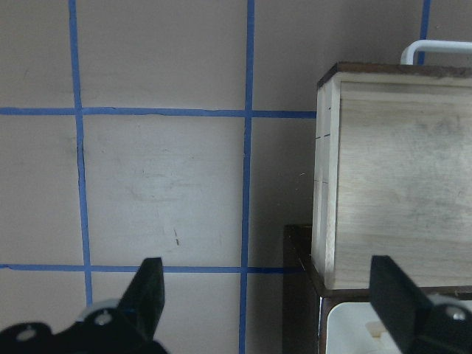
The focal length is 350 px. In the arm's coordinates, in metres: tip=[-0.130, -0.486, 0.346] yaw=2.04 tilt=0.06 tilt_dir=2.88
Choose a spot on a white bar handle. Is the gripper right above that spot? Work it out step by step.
White bar handle: at (425, 44)
Going straight down, the gripper lands at: (246, 163)
Offset right in the image ≈ 0.179 m
Offset up in the image ≈ 0.137 m
Image right, in the arm's axes = (cos(yaw), sin(yaw)) = (cos(2.04), sin(2.04)) = (-0.452, 0.892)
Image up, in the arm's axes = (-sin(yaw), cos(yaw)) = (-0.892, -0.452)
Move = offset right × image right + offset up × image up = 0.179 × (-0.452, 0.892) + 0.137 × (-0.892, -0.452) = (-0.203, 0.098) m
New position = tip + move = (-0.130, -0.486) + (-0.203, 0.098) = (-0.333, -0.388) m
Distance to move = √((-0.203)² + 0.098²) = 0.225 m
Lined up (within 0.02 m)? 0.225 ≥ 0.02, so no
